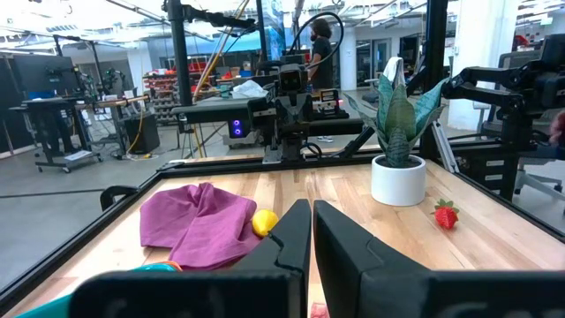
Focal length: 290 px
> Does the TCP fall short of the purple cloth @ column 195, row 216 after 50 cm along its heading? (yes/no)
No.
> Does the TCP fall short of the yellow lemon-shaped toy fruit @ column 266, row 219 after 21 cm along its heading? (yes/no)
Yes.
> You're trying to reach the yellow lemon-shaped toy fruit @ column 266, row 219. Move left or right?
The yellow lemon-shaped toy fruit @ column 266, row 219? left.
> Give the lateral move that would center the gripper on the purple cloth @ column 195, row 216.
169 mm to the left.
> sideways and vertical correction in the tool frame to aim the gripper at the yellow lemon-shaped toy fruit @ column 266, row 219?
Shift 39 mm to the left and 171 mm down.
